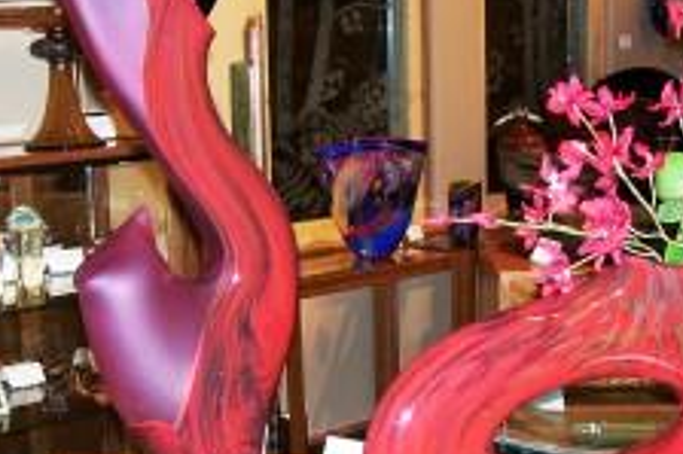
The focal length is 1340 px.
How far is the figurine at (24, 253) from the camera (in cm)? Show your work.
Edges: (24, 203), (32, 304)
Real size ≈ 20.7 cm
Size in the image = √((32 - 24)² + (304 - 203)²) = 101 px
Distance from the camera = focal length × real size / size in the image = 1340 × 20.7 / 101 = 274.6 cm
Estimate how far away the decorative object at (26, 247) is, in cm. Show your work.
Edges: (24, 203), (32, 304)
Real size ≈ 20.7 cm
Size in the image = √((32 - 24)² + (304 - 203)²) = 101 px
Distance from the camera = focal length × real size / size in the image = 1340 × 20.7 / 101 = 274.6 cm
